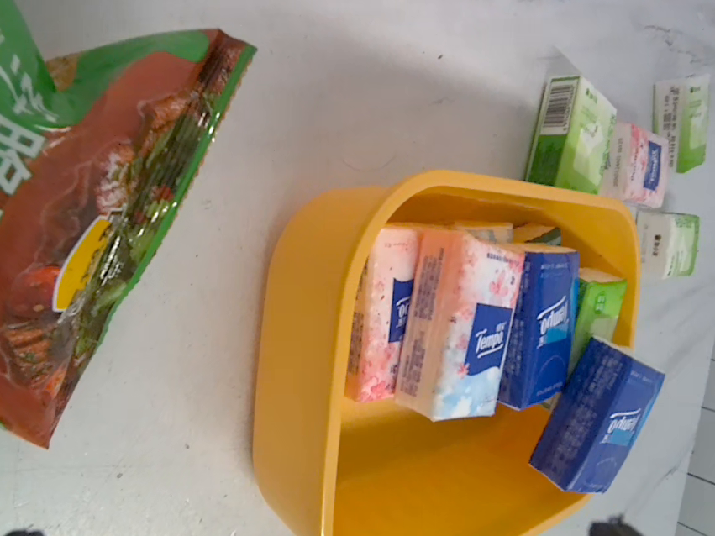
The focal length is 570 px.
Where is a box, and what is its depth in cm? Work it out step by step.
Pixel: (601, 413)
Opposite edges: (563, 490), (630, 354)
Span in the image = √((630 − 563)² + (490 − 354)²) = 152 px
Real span ≈ 7.3 cm
Distance from the camera = focal length × real span / span in the image = 570 × 7.3 / 152 = 27.4 cm
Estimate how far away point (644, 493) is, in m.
0.59
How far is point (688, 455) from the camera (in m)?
0.67
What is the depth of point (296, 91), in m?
0.24
